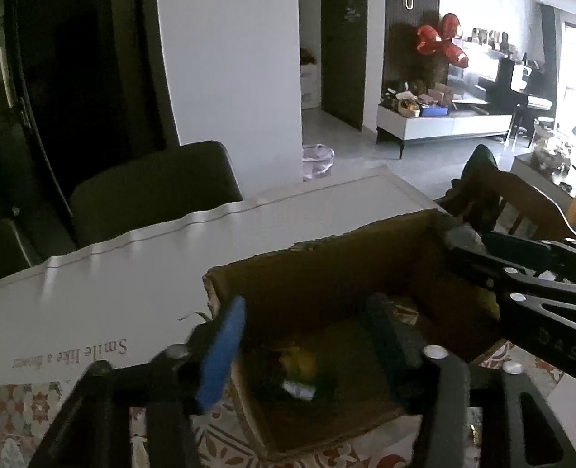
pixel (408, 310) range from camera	308 mm
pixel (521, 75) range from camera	2190 mm
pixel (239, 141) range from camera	1265 mm
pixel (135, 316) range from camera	354 mm
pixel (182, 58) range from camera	911 mm
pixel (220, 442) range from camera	227 mm
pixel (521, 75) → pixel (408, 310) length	4053 mm
